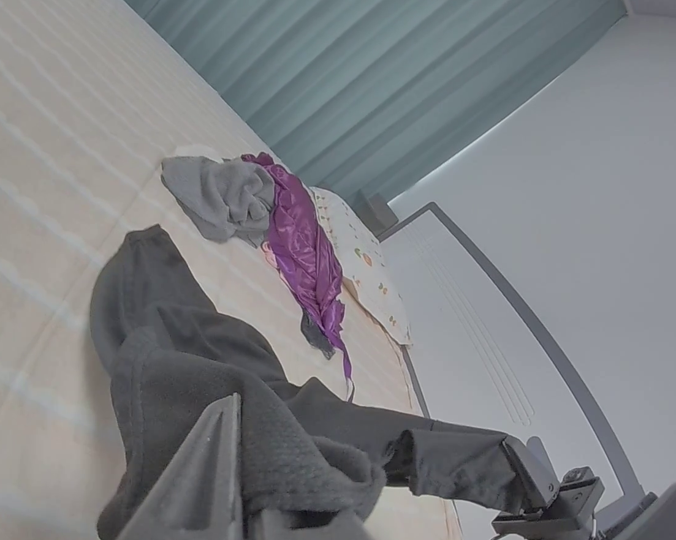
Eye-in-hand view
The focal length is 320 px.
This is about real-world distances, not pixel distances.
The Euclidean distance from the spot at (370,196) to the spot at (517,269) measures 1.010 metres.
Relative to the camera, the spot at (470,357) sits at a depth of 1.009 metres.
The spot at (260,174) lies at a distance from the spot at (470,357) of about 0.862 metres.
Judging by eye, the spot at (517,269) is 1.125 metres from the camera.
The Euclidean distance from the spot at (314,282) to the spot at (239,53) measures 1.341 metres.
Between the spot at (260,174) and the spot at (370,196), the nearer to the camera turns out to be the spot at (260,174).
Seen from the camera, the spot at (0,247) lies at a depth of 0.163 metres.
